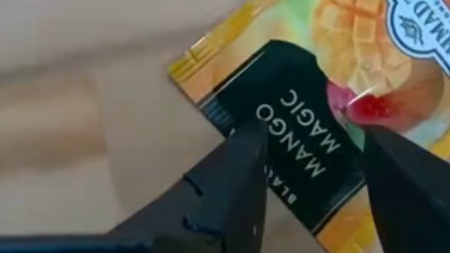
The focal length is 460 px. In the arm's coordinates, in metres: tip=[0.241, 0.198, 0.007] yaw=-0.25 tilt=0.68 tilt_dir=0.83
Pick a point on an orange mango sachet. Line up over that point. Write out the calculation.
Orange mango sachet: pixel (364, 66)
Going straight down, the gripper lands at: (318, 142)
Error right in the picture ≈ 0.013 m
Error up in the picture ≈ 0.019 m
Picture right, in the arm's axes = (cos(yaw), sin(yaw)) = (cos(-0.25), sin(-0.25)) = (0.969, -0.247)
Picture up, in the arm's axes = (-sin(yaw), cos(yaw)) = (0.247, 0.969)
Move = error right * picture right + error up * picture up = 0.013 * (0.969, -0.247) + 0.019 * (0.247, 0.969) = (0.017, 0.015) m
Goal = tip + move = (0.241, 0.198) + (0.017, 0.015) = (0.258, 0.213) m
Length of the move = sqrt(0.017^2 + 0.015^2) = 0.023 m
Lined up before moving (within 0.02 m)? 0.023 >= 0.02, so no
